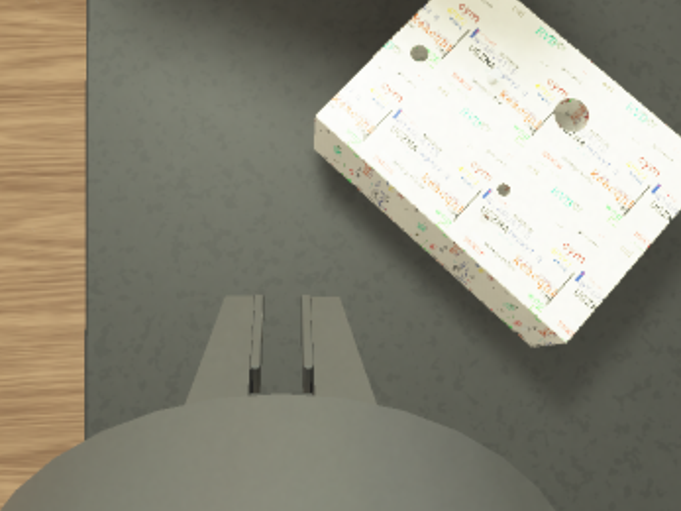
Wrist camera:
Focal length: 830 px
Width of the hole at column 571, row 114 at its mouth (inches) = 0.7
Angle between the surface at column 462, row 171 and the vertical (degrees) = 90
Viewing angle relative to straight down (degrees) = 9
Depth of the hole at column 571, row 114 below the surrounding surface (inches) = 0.8
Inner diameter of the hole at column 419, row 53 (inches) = 0.3
